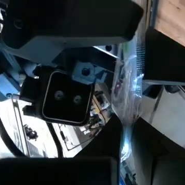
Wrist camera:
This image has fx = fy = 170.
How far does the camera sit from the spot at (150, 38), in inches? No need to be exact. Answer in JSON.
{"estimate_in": 5}
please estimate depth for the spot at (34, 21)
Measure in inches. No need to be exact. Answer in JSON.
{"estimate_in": 4}
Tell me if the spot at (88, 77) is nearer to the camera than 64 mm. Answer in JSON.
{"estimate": false}
